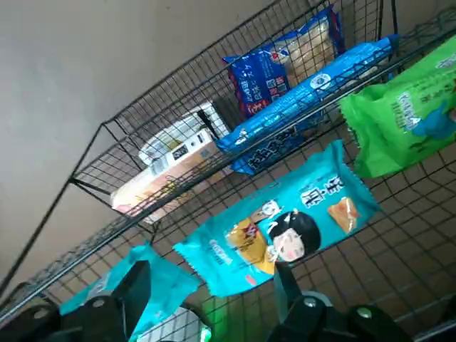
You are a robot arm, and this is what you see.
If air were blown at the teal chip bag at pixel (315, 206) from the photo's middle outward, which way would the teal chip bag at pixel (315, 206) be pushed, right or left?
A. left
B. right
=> B
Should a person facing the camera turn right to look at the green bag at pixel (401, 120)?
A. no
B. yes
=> A
